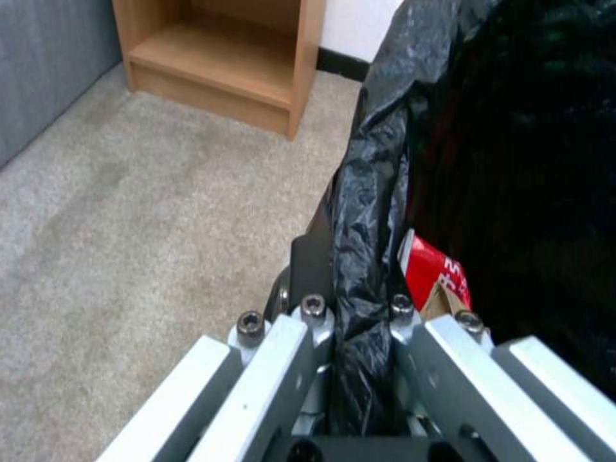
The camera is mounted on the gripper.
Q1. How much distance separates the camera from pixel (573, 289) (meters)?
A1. 0.21 meters

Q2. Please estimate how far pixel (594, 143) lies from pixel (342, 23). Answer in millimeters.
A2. 781 millimeters

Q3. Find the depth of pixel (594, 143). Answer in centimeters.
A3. 18 centimeters

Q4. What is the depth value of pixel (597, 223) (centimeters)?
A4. 20 centimeters

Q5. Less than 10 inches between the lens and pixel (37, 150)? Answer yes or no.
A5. no

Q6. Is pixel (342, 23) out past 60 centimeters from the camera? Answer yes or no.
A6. yes

